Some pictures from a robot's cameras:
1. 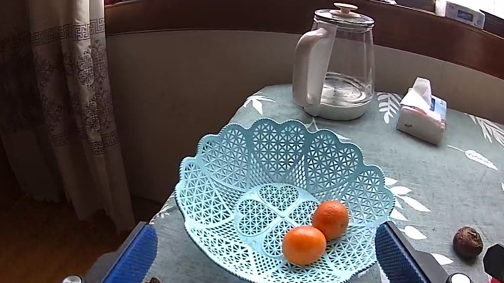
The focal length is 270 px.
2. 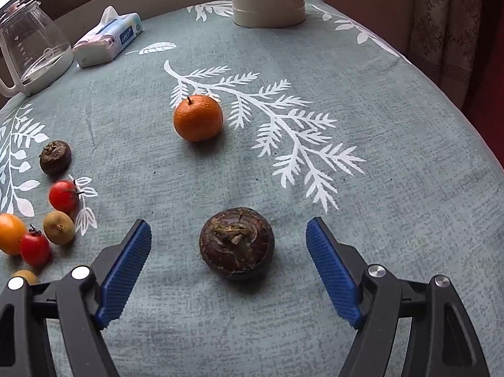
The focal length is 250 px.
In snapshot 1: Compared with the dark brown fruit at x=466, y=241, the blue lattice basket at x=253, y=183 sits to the left in the photo.
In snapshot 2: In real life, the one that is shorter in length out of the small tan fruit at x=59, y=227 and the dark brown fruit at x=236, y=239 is the small tan fruit.
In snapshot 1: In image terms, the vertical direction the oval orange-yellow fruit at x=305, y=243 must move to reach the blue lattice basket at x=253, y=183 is up.
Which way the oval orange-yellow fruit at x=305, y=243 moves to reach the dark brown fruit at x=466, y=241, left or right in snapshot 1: right.
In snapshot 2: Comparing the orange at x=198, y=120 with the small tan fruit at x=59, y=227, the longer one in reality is the orange.
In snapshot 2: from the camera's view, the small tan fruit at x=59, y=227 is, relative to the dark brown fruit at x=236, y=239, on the left.
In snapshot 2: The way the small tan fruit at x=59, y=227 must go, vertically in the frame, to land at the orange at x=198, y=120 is up.
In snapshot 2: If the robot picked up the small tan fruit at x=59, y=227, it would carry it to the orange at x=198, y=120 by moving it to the right in the frame.
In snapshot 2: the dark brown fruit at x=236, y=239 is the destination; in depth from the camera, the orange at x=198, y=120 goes closer
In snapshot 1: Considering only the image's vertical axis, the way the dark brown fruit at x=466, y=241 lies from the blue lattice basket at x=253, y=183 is down.
